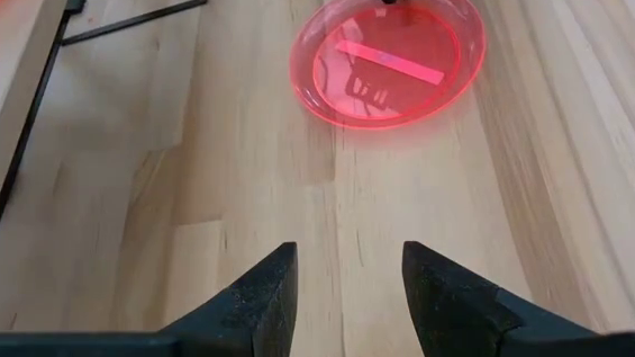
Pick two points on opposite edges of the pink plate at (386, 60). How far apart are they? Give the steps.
Physical size ≈ 16.5 cm
Opposite edges: (291, 58), (483, 58)
Size in the image = 483 - 291 = 192 px
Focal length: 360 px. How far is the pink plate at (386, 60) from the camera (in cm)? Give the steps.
Distance = focal length * physical size / size in the image = 360 * 16.5 / 192 = 30.9 cm
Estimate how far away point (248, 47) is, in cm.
36.1
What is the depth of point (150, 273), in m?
0.287
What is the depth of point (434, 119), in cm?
27.7
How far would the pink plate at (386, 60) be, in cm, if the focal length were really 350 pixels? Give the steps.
Distance = focal length * physical size / size in the image = 350 * 16.5 / 192 = 30.1 cm
